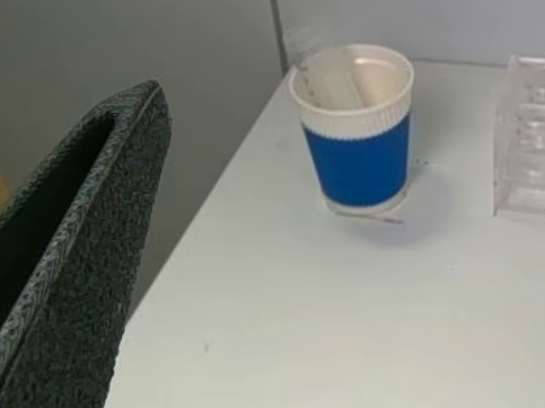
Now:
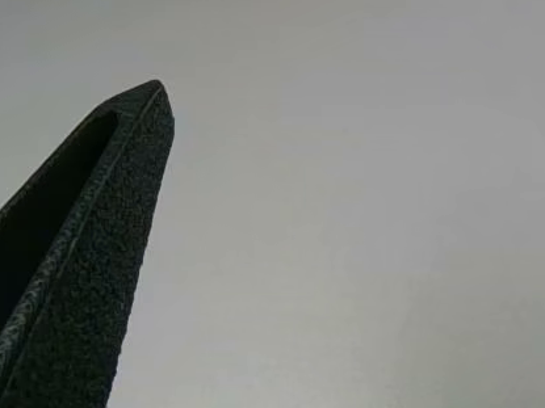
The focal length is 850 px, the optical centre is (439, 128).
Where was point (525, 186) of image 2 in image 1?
out of view
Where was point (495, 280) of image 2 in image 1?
out of view
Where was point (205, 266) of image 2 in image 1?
out of view
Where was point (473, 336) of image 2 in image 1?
out of view
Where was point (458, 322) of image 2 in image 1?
out of view
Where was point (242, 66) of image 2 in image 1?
out of view
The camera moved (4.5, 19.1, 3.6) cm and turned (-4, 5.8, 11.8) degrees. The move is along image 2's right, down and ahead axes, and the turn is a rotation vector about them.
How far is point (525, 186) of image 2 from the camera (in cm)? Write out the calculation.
Same point in image 1: out of view, so can't triangulate
Estimated depth ≈ 29.4 cm
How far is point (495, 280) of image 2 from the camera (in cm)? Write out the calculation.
Same point in image 1: out of view, so can't triangulate
Estimated depth ≈ 26.5 cm
